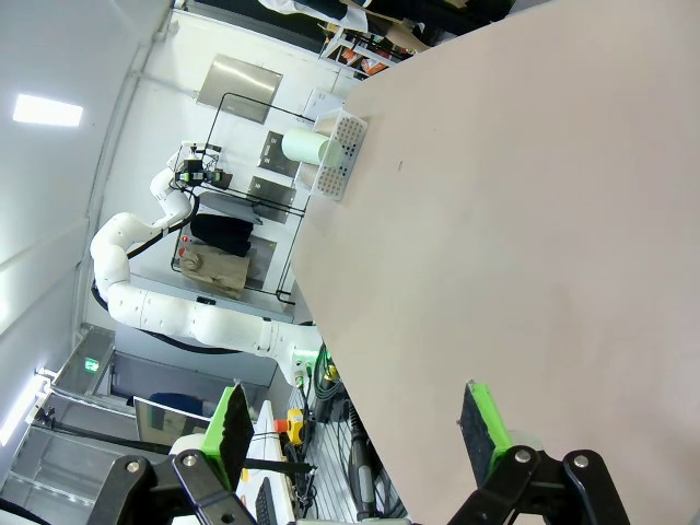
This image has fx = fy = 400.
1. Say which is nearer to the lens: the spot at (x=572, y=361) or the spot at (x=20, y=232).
The spot at (x=572, y=361) is closest.
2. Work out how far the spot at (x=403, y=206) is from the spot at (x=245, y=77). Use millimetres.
It's about 3806 mm.
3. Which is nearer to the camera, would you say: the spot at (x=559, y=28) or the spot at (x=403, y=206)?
the spot at (x=559, y=28)
